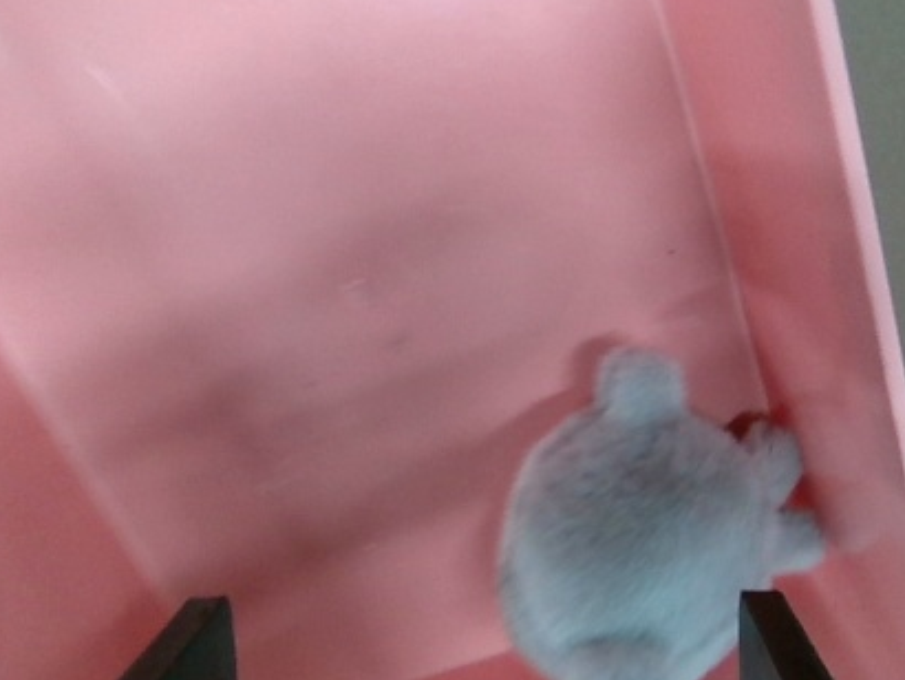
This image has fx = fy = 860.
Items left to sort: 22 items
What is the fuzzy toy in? A pink bin
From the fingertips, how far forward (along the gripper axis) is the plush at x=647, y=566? 2.2 inches
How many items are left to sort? 22 items
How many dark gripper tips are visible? Two
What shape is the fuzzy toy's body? Its body is rounded.
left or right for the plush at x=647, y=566 Right
